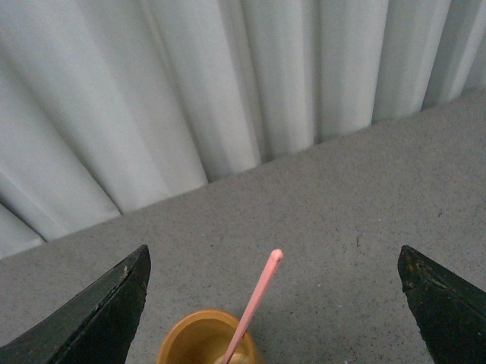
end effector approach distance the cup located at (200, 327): 80 mm.
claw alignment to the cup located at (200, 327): 44 mm to the left / 157 mm down.
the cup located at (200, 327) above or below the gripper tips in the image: Below.
